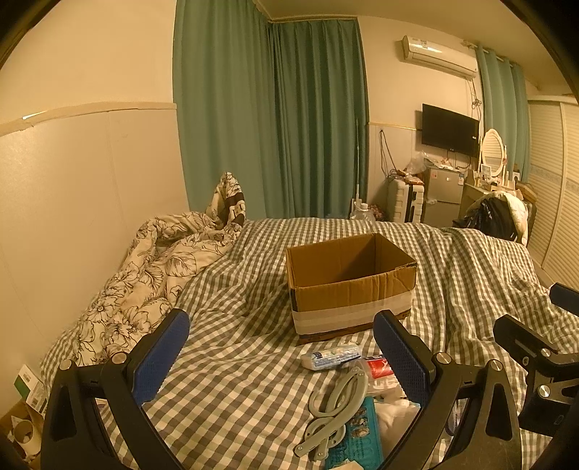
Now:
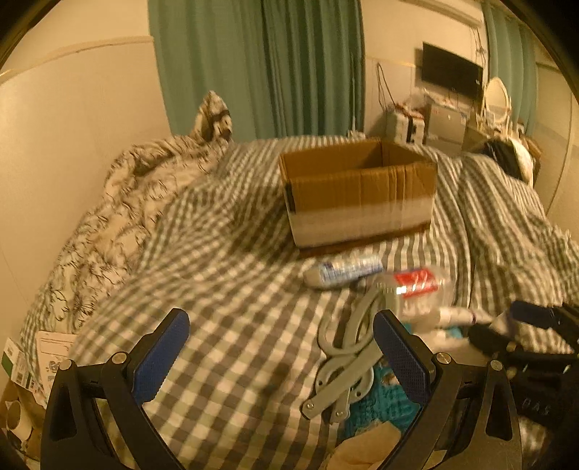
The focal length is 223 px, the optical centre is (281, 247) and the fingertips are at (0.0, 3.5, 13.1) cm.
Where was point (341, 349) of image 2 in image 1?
[324, 413]
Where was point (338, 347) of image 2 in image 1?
[322, 412]
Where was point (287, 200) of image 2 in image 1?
[291, 298]
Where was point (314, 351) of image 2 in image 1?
[305, 414]
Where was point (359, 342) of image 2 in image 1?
[337, 408]
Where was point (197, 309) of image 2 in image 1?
[223, 382]
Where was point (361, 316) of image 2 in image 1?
[340, 390]
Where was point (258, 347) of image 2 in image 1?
[266, 410]
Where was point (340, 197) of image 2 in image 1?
[332, 300]
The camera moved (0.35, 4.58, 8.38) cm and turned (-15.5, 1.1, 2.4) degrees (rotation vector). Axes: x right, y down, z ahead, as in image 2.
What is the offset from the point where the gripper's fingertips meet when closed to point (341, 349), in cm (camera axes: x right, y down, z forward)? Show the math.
In image 1: (324, 413)
Lens distortion: too large to triangulate
Estimated depth ≈ 17.2 cm
Right of the camera ≈ 5.2 cm
Down from the camera ≈ 8.8 cm
From the fingertips = (right, down, depth) - fingertips = (5.2, 8.8, 17.2) - (0.0, 3.5, 13.1) = (5.2, 5.3, 4.1) cm
Between the fingers? no
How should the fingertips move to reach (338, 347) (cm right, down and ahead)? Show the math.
In image 1: (322, 412)
Lens distortion: too large to triangulate
Estimated depth ≈ 17.9 cm
Right of the camera ≈ 5.1 cm
Down from the camera ≈ 8.9 cm
From the fingertips = (right, down, depth) - fingertips = (5.1, 8.9, 17.9) - (0.0, 3.5, 13.1) = (5.1, 5.4, 4.8) cm
Between the fingers? no
